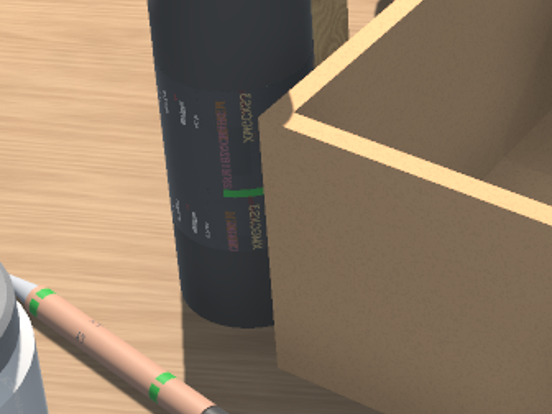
In the real scene, the surface at x=378, y=304 and the surface at x=457, y=165 are separated by 0.131 m, point to point.
The vector from the surface at x=173, y=40 to the surface at x=473, y=148 has a length of 0.174 m.
Measured from the camera, the surface at x=434, y=225 is 0.670 m away.
Of the surface at x=151, y=191 and the surface at x=173, y=40, the one sitting further away is the surface at x=151, y=191.
Along the camera's viewing axis, the surface at x=377, y=388 is 0.738 m out.
Relative to the camera, the surface at x=473, y=148 sits at a depth of 0.833 m.
